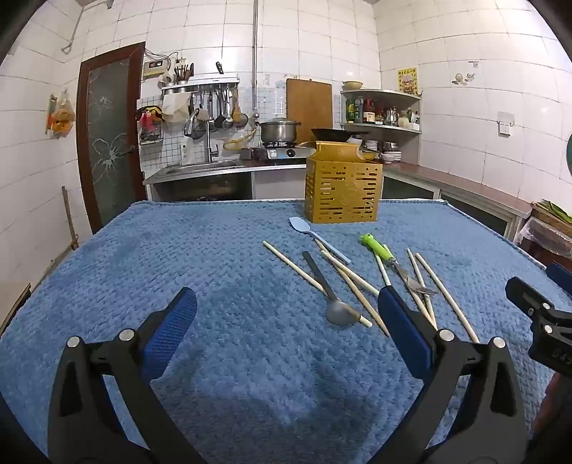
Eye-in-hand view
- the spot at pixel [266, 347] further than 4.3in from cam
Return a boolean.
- True
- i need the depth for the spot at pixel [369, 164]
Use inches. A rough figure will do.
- 16in
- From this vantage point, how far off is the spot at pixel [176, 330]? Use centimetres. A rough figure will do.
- 8cm
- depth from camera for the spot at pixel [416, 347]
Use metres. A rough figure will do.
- 0.06m
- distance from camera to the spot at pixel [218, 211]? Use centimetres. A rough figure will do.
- 52cm
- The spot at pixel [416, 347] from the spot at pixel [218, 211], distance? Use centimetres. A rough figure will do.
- 51cm
